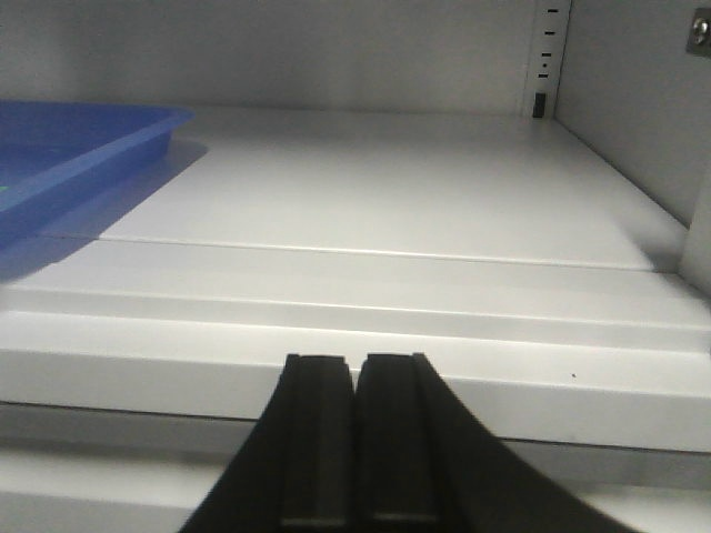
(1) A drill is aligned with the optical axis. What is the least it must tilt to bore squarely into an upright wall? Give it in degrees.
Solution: 28
